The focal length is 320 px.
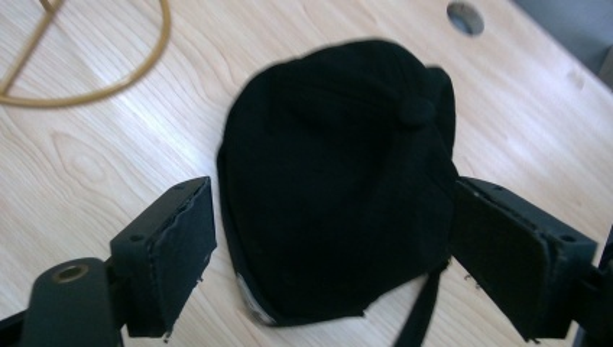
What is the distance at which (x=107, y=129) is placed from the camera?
21.5 centimetres

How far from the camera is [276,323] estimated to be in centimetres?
20.0

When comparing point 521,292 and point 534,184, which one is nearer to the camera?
point 521,292

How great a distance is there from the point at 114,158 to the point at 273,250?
0.125 metres

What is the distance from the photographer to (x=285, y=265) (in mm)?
193

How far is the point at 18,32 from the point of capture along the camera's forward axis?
0.220 meters

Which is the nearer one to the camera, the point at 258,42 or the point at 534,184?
the point at 258,42

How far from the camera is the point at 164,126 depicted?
226 mm

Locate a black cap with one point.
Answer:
[340,180]

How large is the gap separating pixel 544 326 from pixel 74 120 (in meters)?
0.262

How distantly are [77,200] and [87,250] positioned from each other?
0.109 feet

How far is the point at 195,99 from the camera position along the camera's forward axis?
0.785 feet

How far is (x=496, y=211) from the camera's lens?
0.246 feet

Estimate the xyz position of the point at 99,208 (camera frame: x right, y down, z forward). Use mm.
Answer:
(-132, 23, 199)

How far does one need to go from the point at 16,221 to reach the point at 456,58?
39.2 cm

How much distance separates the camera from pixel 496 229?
0.075 metres

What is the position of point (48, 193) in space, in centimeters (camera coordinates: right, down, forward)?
(-16.1, 1.2, 19.4)

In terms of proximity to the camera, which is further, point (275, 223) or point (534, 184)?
point (534, 184)
